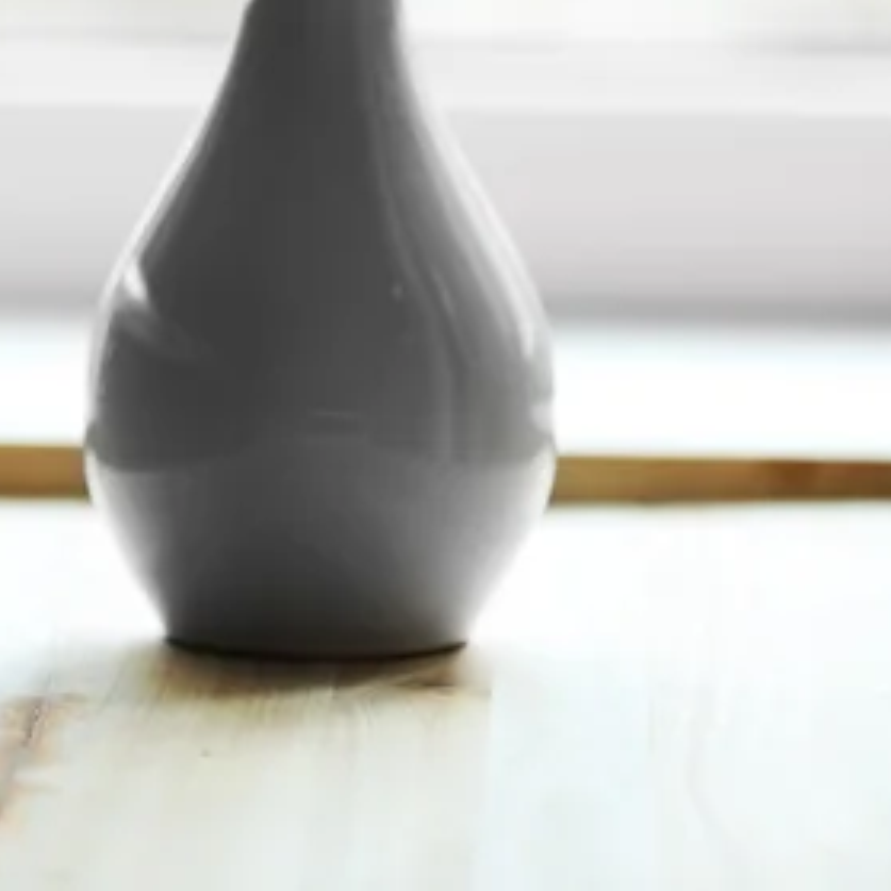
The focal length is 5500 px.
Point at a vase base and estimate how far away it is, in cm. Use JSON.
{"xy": [314, 653], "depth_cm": 119.9}
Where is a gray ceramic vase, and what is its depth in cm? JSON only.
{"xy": [324, 266], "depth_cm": 119.1}
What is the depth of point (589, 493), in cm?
136.9
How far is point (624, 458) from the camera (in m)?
1.374
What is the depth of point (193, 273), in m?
1.196
